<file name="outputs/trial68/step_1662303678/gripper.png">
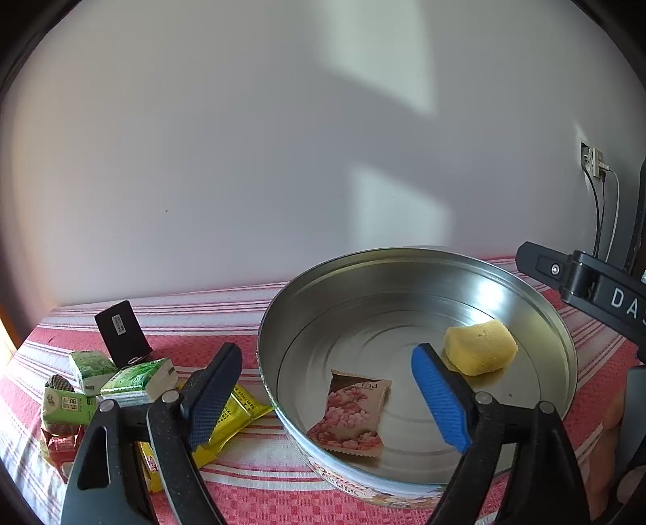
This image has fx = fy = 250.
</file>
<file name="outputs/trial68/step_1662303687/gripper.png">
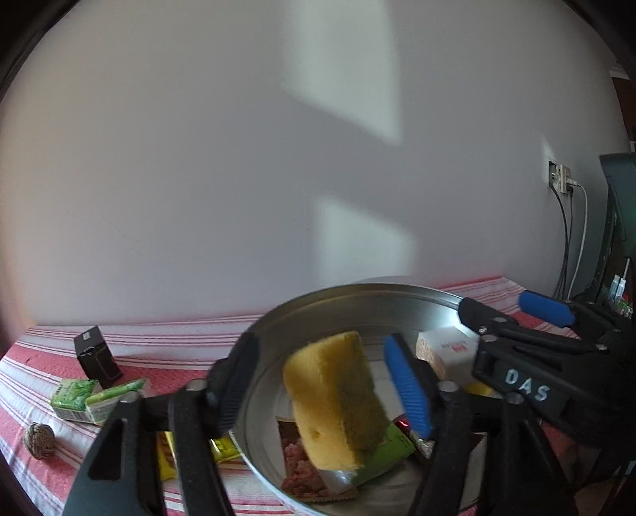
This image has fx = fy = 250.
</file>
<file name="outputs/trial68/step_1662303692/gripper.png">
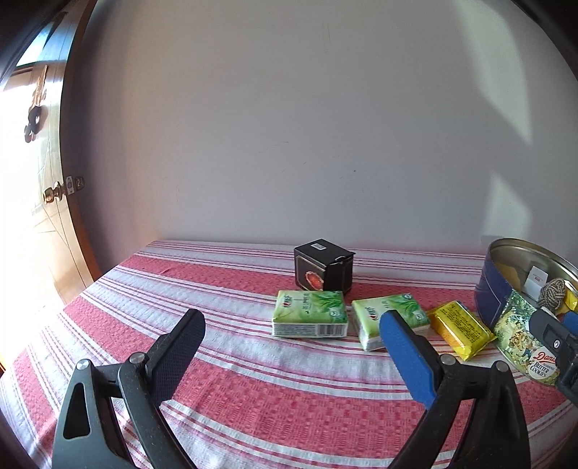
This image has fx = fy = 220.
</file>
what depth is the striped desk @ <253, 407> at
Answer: 14.2 centimetres.
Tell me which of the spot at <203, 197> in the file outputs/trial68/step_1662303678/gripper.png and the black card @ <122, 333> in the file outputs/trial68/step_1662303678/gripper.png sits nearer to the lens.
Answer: The black card @ <122, 333> in the file outputs/trial68/step_1662303678/gripper.png.
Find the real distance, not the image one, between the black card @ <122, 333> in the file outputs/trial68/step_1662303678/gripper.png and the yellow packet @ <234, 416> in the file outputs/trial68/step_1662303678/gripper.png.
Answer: 15.3 centimetres.
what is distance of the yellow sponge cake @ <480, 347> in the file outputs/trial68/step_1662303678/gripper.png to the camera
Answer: 19.3 centimetres.
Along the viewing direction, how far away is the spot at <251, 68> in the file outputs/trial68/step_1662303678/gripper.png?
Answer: 24.4 centimetres.
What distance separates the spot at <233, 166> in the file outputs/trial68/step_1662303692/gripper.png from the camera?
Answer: 39.3 centimetres.
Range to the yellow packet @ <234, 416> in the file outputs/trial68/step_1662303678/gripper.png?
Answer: 16.2 centimetres.
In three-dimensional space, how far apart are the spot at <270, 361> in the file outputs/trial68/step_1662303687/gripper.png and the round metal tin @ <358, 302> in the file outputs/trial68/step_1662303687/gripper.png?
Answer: 12.6 centimetres.
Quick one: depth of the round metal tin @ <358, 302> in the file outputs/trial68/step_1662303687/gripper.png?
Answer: 29.3 centimetres.
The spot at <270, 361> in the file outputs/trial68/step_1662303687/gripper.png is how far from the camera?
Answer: 22.8 centimetres.
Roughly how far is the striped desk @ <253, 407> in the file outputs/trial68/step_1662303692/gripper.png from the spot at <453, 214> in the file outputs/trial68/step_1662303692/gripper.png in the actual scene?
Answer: 42.0 centimetres.
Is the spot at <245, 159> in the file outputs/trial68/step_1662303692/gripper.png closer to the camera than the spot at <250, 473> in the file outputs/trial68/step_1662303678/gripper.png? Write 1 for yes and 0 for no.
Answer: 0
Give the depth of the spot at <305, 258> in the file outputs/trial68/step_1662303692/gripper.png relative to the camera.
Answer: 26.3 centimetres.
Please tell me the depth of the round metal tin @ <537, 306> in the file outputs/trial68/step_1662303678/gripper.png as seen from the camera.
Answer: 20.2 centimetres.
